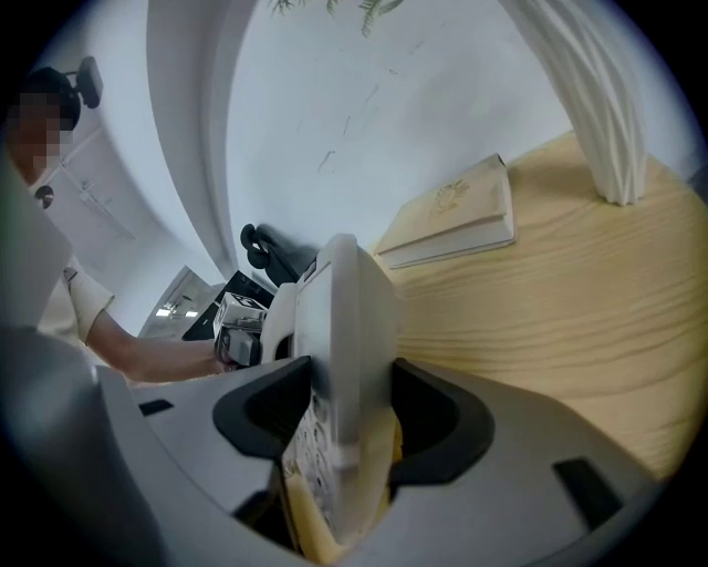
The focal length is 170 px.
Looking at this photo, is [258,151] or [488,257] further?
[258,151]

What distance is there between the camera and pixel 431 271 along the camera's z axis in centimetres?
22.4

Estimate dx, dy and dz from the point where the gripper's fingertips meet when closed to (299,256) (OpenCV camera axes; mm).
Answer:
(-267, -176, 708)

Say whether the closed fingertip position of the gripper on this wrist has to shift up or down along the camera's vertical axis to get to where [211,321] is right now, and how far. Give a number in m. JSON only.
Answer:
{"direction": "down", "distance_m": 0.293}

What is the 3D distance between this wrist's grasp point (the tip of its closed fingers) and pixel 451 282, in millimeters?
158

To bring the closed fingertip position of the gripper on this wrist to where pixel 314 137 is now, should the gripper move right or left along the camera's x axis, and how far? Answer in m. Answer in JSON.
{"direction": "left", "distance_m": 0.081}

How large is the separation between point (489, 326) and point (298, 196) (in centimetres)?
55.9

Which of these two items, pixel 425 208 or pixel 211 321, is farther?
pixel 211 321

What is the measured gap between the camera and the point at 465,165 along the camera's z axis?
0.231 m

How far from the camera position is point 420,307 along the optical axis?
207 mm

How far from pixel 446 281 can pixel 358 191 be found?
12.17 inches

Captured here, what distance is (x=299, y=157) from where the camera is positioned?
36.4 centimetres

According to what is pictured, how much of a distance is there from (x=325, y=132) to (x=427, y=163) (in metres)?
0.222

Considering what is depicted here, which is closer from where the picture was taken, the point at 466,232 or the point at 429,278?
the point at 466,232

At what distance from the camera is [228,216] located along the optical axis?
814 millimetres

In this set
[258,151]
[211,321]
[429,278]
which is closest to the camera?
[429,278]

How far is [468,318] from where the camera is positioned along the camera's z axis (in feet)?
0.481

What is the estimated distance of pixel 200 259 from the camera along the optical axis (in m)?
1.992

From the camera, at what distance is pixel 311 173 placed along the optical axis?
39.3 centimetres

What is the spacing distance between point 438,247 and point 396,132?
23.0cm

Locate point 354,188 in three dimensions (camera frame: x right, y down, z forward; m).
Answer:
(0.002, -0.227, 0.382)

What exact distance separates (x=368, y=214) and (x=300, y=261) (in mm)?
542

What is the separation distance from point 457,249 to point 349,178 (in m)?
0.304

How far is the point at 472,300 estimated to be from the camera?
0.152 metres

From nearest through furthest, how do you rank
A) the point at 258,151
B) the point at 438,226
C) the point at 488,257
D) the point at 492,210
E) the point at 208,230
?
the point at 492,210, the point at 488,257, the point at 438,226, the point at 258,151, the point at 208,230

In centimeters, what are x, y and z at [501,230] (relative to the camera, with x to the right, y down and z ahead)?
(15.3, -5.2, 13.6)

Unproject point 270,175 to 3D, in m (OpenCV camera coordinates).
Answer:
(-0.265, -0.335, 0.449)
